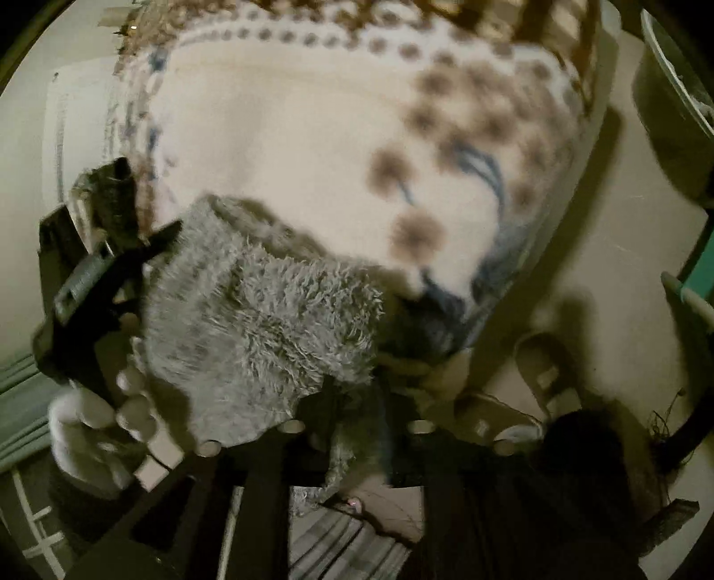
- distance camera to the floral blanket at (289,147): 13.6 centimetres
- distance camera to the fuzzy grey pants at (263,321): 13.8 centimetres
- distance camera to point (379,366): 12.4 centimetres
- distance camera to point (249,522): 4.1 centimetres
